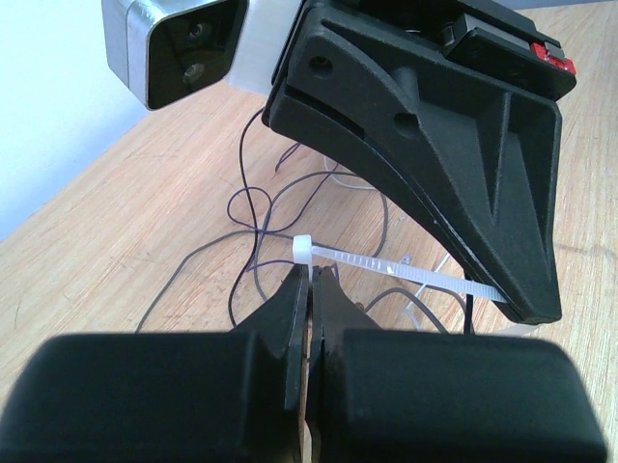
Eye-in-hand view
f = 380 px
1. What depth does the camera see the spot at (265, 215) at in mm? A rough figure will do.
394 millimetres
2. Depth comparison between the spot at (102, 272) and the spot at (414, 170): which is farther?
The spot at (102, 272)
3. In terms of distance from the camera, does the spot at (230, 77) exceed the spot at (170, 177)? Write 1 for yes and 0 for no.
0
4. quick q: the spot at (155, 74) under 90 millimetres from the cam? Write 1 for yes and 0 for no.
0
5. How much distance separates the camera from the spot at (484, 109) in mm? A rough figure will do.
139 millimetres
